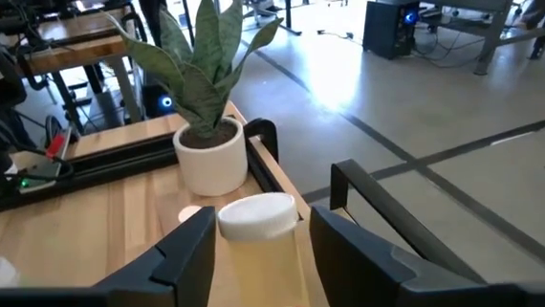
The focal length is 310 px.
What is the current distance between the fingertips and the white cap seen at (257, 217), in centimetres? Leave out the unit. 0.8
